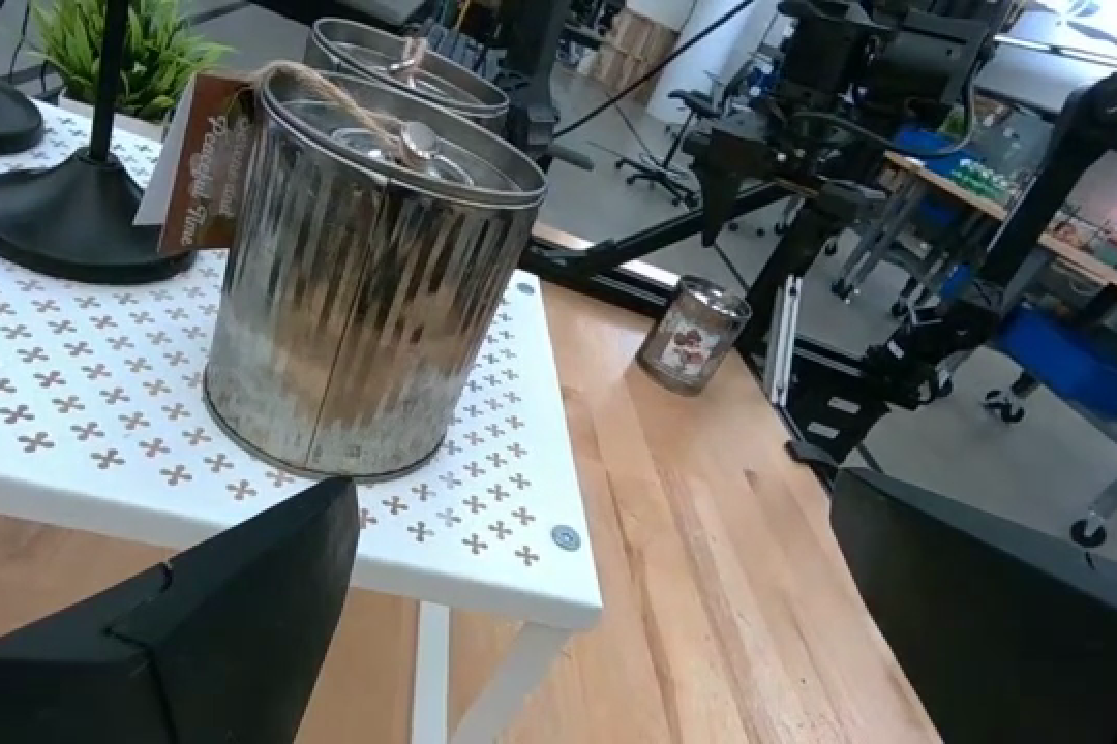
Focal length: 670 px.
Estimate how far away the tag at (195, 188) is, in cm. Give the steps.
Real size ≈ 5.0 cm
Endpoints: (177, 253), (227, 76)
Size in pixels = √((227 − 177)² + (253 − 76)²) = 184 px
Distance from the camera = focal length × real size ÷ size in pixels = 670 × 5.0 ÷ 184 = 18.2 cm
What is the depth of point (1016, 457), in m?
3.319
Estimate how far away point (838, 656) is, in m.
0.429
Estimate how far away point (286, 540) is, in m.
0.082
